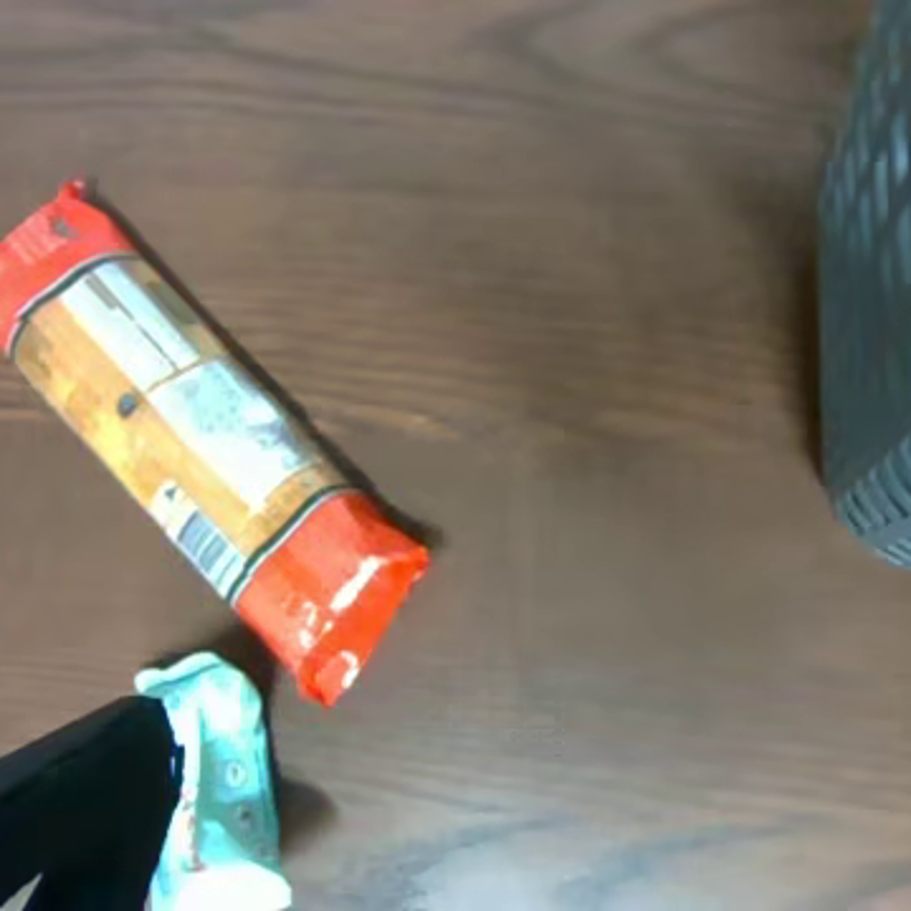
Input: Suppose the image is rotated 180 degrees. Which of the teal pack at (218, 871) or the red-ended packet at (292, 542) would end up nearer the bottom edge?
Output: The red-ended packet
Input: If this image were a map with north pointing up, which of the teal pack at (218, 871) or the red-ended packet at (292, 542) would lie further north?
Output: The red-ended packet
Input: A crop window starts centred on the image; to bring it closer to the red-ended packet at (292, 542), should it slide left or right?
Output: Left
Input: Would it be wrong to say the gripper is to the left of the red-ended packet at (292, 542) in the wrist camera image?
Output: Yes
